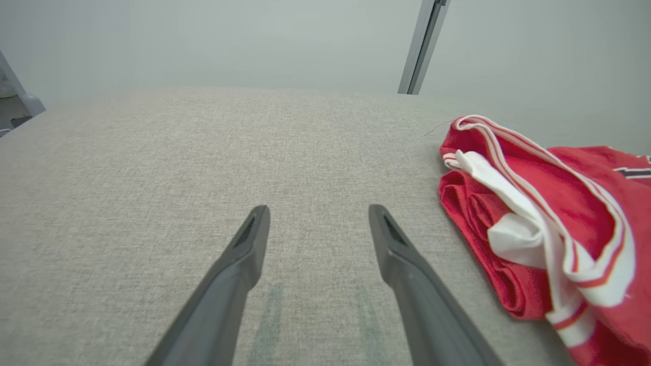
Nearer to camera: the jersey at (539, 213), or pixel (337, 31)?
jersey at (539, 213)
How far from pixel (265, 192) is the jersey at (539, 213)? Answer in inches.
7.2
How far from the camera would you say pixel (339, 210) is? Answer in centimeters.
18.3
